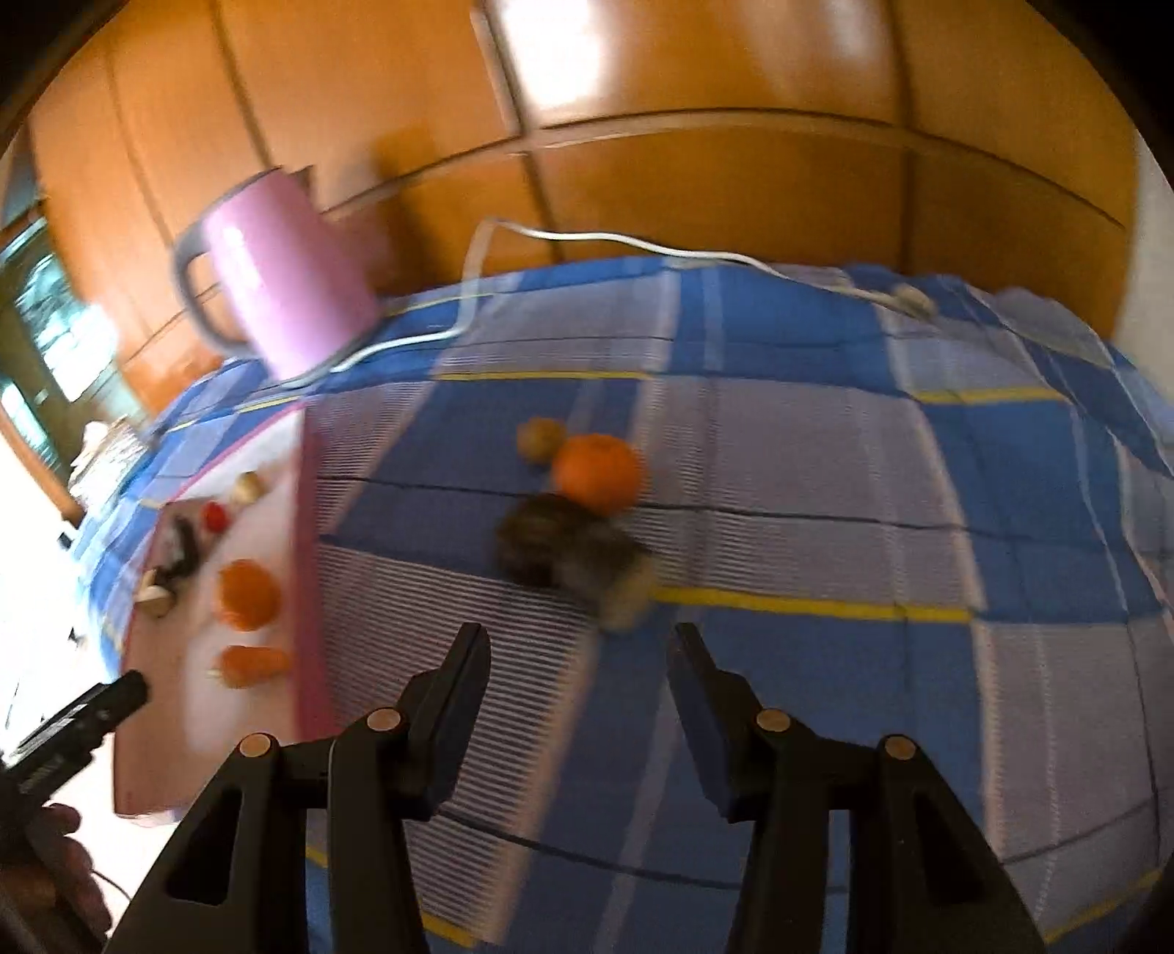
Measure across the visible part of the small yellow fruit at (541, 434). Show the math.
Actual size ≈ 2.5 cm
Edge pixels: (541, 417), (541, 464)
Size in the image = 464 - 417 = 47 px
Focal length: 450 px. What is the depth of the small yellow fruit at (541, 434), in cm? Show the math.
Depth = focal length * actual size / size in the image = 450 * 2.5 / 47 = 23.9 cm
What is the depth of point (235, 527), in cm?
27.4
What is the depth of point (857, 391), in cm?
23.6
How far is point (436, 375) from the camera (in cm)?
33.5
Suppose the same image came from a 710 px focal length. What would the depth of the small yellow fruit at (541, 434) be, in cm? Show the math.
Depth = focal length * actual size / size in the image = 710 * 2.5 / 47 = 37.8 cm
